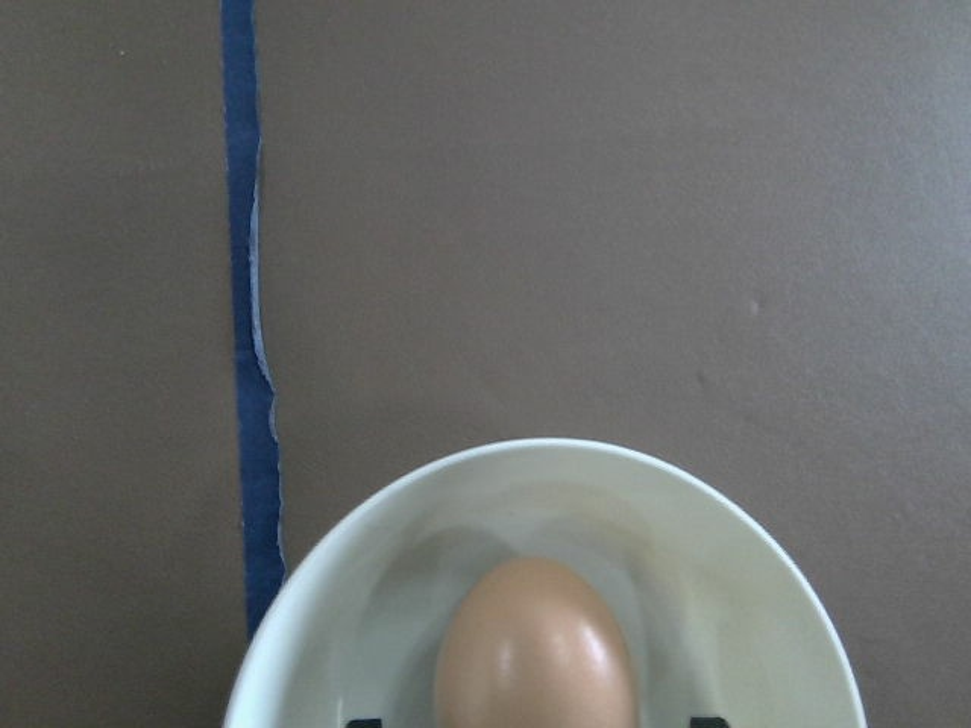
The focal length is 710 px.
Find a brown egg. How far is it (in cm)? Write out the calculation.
Position in the image: (534, 643)
Opposite edges: (443, 642), (625, 642)
Size in the image = 625 - 443 = 182 px
Physical size: about 4.2 cm
Depth = focal length * physical size / size in the image = 710 * 4.2 / 182 = 16.4 cm
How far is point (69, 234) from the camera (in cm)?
19.1
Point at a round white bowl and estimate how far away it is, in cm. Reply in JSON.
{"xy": [454, 484], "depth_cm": 16.1}
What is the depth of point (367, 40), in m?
0.211
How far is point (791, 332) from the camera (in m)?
0.205
